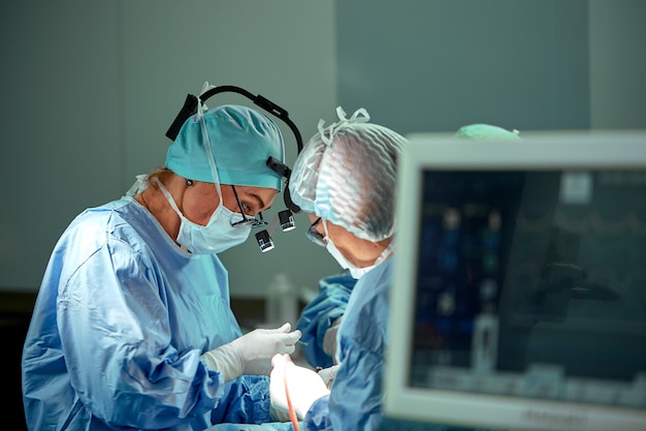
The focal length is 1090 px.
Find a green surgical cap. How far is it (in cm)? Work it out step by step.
Location: (229, 148)
Opposite edges: (168, 148), (284, 149)
Size in pixels = √((284 − 168)² + (149 − 148)²) = 116 px
Physical size ≈ 22.9 cm
Distance from the camera = focal length × physical size ÷ size in pixels = 1090 × 22.9 ÷ 116 = 215.2 cm
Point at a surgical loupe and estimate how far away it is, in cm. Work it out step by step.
Location: (271, 162)
Opposite edges: (212, 88), (294, 226)
Size in pixels = √((294 − 212)² + (226 − 88)²) = 161 px
Physical size ≈ 32.3 cm
Distance from the camera = focal length × physical size ÷ size in pixels = 1090 × 32.3 ÷ 161 = 218.7 cm
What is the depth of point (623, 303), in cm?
147.9
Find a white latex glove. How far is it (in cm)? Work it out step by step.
Location: (252, 351)
Opposite edges: (208, 367), (299, 335)
Size in pixels = √((299 − 208)² + (367 − 335)²) = 96 px
Physical size ≈ 18.6 cm
Distance from the camera = focal length × physical size ÷ size in pixels = 1090 × 18.6 ÷ 96 = 211.2 cm
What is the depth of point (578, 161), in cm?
145.8
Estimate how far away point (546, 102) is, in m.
2.639
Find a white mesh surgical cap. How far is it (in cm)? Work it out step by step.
Location: (350, 176)
Opposite edges: (340, 106), (361, 238)
Size in pixels = √((361 − 340)² + (238 − 106)²) = 134 px
Physical size ≈ 22.3 cm
Distance from the camera = focal length × physical size ÷ size in pixels = 1090 × 22.3 ÷ 134 = 181.4 cm
